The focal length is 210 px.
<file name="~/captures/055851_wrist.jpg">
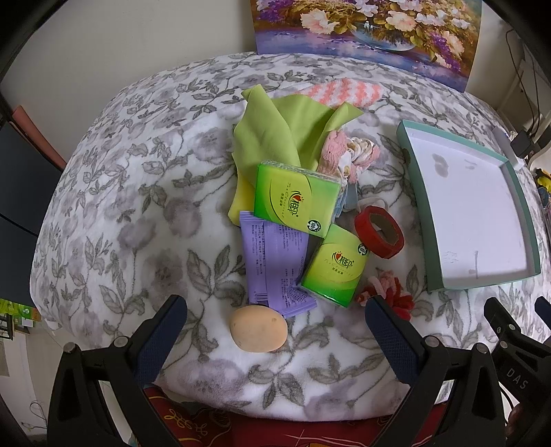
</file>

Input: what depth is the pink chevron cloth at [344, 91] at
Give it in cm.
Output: 18.0 centimeters.
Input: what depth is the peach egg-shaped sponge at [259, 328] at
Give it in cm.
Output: 15.6 centimeters.
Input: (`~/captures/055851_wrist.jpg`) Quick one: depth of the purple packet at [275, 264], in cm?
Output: 16.8 centimeters.
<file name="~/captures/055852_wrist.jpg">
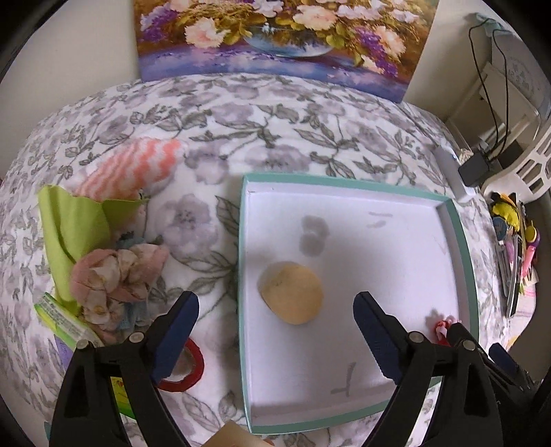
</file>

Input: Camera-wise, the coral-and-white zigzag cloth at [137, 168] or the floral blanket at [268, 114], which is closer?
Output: The coral-and-white zigzag cloth.
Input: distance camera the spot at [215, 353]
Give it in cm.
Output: 15.6 centimeters.
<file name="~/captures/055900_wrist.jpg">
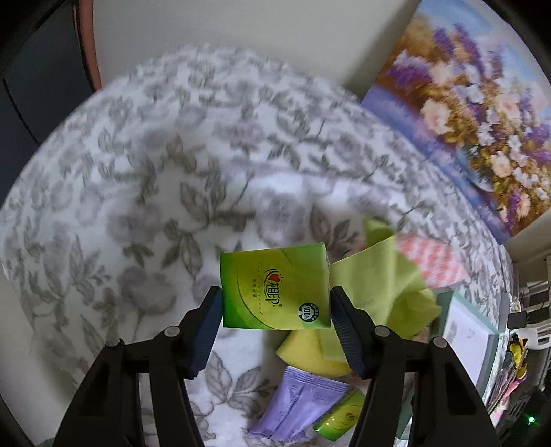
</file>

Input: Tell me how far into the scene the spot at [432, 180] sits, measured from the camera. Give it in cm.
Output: 33.3 centimeters.
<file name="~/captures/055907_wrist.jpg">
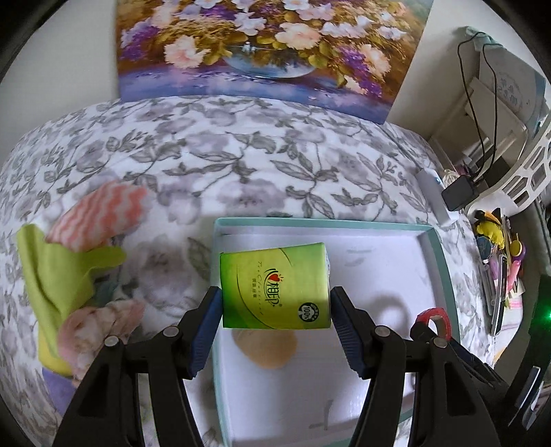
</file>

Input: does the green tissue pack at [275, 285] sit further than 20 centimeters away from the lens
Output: No.
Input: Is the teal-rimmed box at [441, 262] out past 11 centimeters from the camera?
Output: Yes.
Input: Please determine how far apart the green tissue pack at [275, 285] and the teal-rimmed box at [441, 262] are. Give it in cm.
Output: 25.9 centimeters.
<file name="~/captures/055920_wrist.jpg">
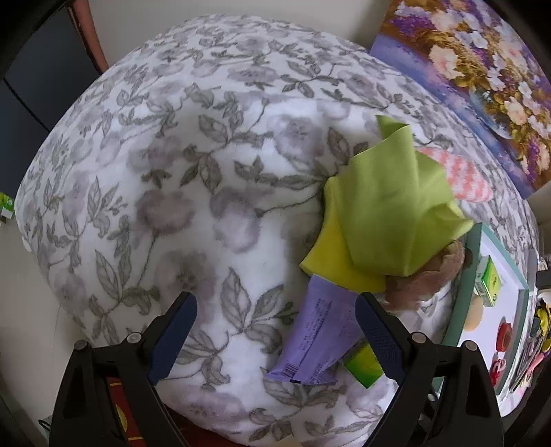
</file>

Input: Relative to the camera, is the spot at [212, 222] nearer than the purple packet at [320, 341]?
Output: No.
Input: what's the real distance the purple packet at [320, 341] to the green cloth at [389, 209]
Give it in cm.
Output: 10.6 centimeters.
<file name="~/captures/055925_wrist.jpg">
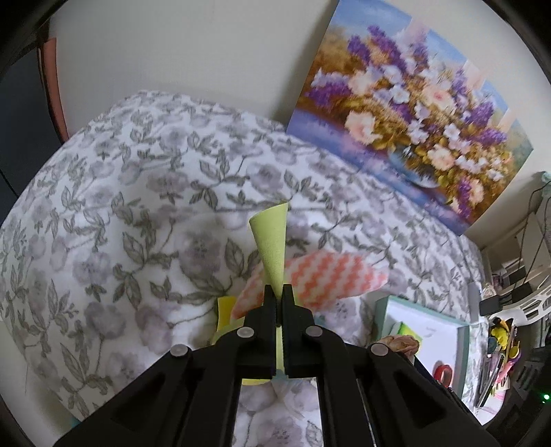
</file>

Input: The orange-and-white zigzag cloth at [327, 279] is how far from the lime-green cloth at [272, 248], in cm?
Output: 11.6 centimeters.
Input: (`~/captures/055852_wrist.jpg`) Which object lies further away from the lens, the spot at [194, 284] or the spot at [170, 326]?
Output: The spot at [194, 284].
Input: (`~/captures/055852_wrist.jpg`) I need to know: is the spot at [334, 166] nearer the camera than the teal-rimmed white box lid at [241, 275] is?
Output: No.
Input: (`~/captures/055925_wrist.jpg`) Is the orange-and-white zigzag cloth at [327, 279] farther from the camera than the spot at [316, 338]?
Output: Yes.
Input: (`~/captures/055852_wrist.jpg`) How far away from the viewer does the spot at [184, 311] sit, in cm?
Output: 9.2 centimeters.
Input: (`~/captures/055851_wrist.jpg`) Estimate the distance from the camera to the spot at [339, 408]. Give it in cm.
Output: 14.5 centimeters.
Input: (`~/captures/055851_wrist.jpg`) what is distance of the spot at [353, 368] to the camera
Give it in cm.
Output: 15.9 centimeters.
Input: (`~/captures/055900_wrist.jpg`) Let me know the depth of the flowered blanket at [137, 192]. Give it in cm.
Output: 20.5 centimeters.
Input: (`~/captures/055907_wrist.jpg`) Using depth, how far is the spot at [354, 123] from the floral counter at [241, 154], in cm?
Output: 26.1 centimeters.
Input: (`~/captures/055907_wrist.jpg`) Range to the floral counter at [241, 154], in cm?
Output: 26.1 centimeters.
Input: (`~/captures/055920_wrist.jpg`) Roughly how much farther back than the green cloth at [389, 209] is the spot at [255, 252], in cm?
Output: 4.7 centimeters.
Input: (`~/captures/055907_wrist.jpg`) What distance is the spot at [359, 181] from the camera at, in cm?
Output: 28.5 centimeters.
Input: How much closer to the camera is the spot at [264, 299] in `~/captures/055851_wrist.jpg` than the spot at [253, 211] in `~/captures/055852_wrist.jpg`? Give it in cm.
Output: 4.2 centimeters.
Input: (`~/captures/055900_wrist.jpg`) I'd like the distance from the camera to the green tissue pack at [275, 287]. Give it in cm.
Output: 10.6 centimeters.
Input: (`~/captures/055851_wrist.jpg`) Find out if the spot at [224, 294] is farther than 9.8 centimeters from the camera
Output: Yes.
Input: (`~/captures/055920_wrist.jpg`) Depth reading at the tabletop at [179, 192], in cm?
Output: 18.8 centimeters.
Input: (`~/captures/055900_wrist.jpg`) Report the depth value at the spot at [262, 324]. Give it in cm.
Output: 10.3 centimeters.
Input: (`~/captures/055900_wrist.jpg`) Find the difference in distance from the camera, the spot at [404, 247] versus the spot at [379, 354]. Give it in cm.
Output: 10.8 centimeters.
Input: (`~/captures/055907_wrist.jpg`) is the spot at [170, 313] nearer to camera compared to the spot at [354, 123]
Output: Yes.
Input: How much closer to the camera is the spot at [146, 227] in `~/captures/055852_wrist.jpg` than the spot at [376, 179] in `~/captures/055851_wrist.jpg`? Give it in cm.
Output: 3.6 centimeters.
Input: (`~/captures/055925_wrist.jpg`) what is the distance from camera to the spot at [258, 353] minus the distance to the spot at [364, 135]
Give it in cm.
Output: -31.8 centimeters.
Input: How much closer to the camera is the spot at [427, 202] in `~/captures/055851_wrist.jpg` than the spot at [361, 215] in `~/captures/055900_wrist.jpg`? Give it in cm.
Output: 7.8 centimeters.
